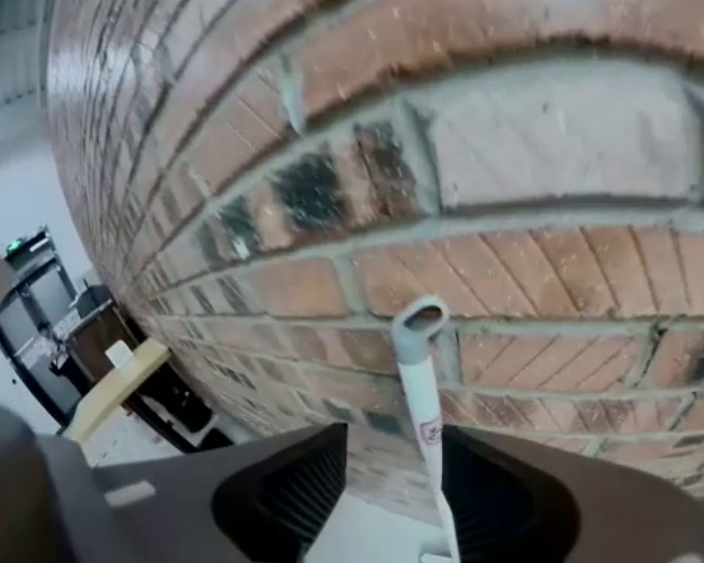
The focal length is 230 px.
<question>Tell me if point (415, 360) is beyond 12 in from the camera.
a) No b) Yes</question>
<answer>a</answer>
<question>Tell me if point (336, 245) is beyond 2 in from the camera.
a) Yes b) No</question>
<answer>a</answer>
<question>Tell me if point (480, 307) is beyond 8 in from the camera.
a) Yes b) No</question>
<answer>b</answer>
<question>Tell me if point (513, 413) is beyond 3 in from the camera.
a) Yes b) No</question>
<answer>a</answer>
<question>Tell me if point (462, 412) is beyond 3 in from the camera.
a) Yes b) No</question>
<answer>a</answer>
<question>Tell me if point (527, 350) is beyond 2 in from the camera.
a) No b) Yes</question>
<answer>b</answer>
